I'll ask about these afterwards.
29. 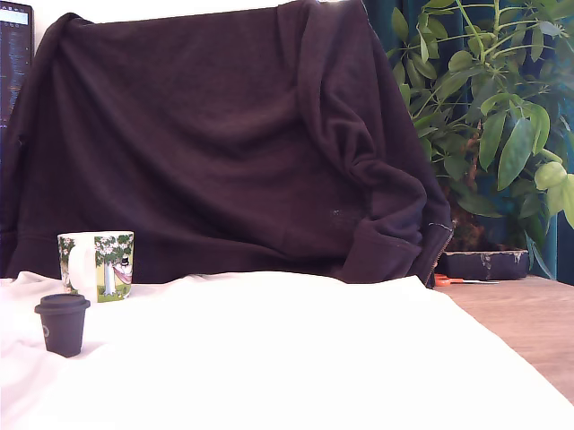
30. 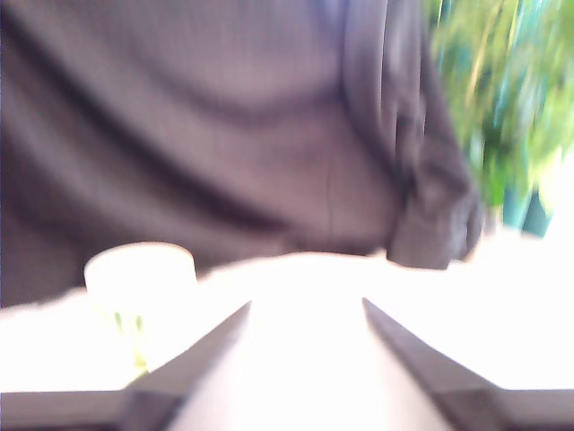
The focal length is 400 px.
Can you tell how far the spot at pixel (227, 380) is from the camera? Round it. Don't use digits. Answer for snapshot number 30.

ten centimetres

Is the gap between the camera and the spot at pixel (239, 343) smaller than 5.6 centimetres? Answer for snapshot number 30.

nope

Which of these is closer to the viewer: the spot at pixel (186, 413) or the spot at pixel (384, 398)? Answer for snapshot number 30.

the spot at pixel (186, 413)

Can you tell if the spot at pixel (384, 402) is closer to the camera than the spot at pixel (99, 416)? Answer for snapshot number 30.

nope

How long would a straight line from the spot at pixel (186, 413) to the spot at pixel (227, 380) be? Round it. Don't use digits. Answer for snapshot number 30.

two centimetres

